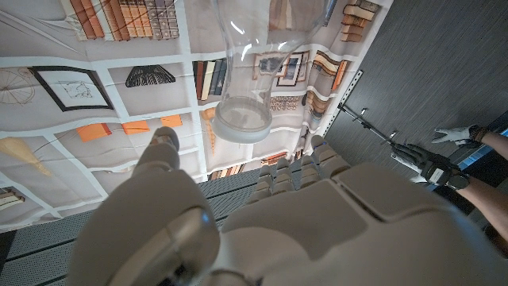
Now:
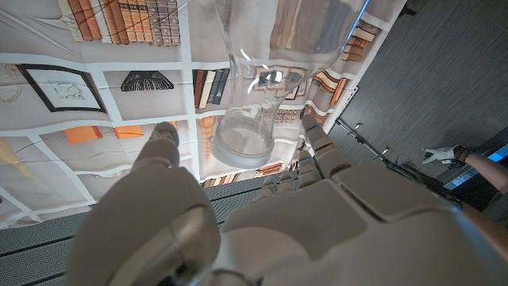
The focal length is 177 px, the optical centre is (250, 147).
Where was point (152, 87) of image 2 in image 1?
[154, 82]
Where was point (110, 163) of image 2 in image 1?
[121, 158]
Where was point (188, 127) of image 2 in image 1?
[192, 119]
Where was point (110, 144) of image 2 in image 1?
[119, 140]
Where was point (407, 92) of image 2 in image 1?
[414, 72]
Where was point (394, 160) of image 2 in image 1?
[403, 142]
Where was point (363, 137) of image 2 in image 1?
[370, 121]
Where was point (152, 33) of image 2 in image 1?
[151, 28]
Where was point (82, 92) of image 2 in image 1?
[89, 90]
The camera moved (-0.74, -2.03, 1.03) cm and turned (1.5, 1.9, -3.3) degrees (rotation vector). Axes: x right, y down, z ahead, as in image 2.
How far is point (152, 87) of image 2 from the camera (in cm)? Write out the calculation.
In image 1: (154, 82)
Lens distortion: small, but non-square pixels can throw off triangulation
Estimated depth: about 43.7 cm
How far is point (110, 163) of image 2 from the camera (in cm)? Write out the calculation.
In image 1: (121, 158)
Lens distortion: small
Corrected for the turn = (121, 158) rotated by (-1.5, -1.9, 3.3) degrees = (111, 155)
Shift in y = 155 - 163 = -8 px, too small to triangulate
Estimated depth: about 52.9 cm
